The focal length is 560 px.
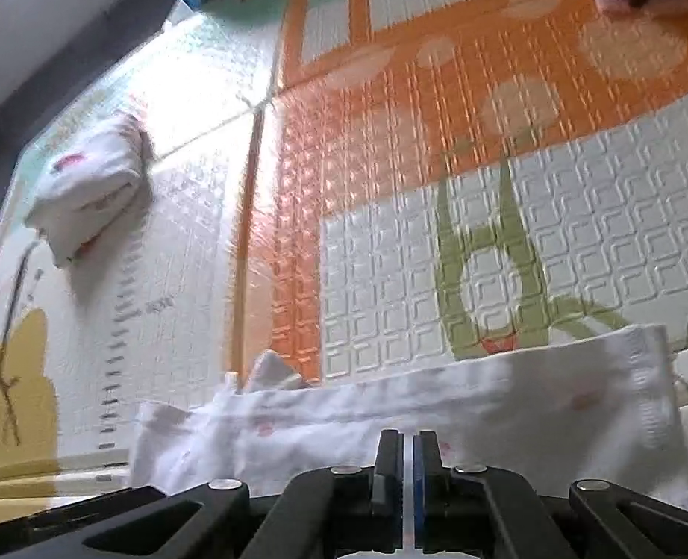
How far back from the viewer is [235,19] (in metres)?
0.59

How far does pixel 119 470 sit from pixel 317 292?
18.3 centimetres

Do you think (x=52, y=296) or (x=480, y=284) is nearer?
(x=480, y=284)

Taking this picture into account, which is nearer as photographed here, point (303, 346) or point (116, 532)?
point (116, 532)

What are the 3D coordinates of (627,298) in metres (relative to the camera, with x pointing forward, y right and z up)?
(0.226, 0.126, -0.007)

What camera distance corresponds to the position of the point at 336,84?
404 millimetres

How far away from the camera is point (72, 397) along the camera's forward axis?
0.40 m

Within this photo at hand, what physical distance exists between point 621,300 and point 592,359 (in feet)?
0.22

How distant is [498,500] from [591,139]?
0.24 m

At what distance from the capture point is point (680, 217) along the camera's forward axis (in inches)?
8.98

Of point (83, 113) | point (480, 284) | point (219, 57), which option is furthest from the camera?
point (83, 113)

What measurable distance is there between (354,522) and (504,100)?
0.29m

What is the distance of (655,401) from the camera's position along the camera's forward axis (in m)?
0.16

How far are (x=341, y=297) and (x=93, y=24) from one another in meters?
1.51

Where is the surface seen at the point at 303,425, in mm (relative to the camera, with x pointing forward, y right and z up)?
(239, -19, -64)

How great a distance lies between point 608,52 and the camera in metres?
0.29

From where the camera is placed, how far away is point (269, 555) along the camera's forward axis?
66 mm

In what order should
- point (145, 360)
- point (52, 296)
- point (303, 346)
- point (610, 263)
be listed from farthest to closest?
point (52, 296)
point (145, 360)
point (303, 346)
point (610, 263)

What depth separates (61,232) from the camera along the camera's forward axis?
483mm

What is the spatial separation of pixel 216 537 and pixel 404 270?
0.752 feet

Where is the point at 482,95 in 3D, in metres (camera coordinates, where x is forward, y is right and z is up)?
(0.326, 0.083, 0.115)

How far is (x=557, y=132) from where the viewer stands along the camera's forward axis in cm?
28.5

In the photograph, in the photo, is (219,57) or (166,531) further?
(219,57)
